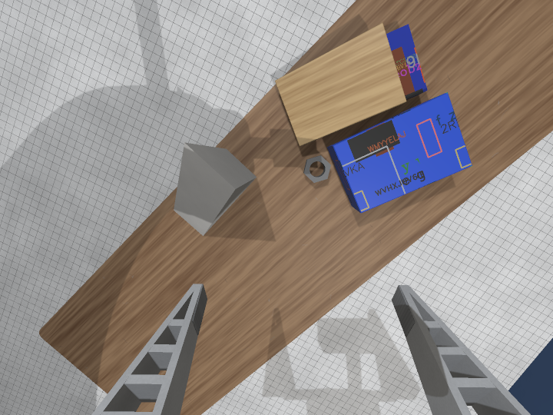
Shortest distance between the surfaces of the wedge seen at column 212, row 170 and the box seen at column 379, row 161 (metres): 0.084
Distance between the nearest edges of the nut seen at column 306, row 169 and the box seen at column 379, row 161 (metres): 0.005
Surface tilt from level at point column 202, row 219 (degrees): 51
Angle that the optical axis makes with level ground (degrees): 79
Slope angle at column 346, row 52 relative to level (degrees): 15
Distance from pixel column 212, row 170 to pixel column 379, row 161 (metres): 0.156
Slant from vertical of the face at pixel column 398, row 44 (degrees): 90
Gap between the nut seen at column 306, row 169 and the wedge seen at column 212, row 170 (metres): 0.052
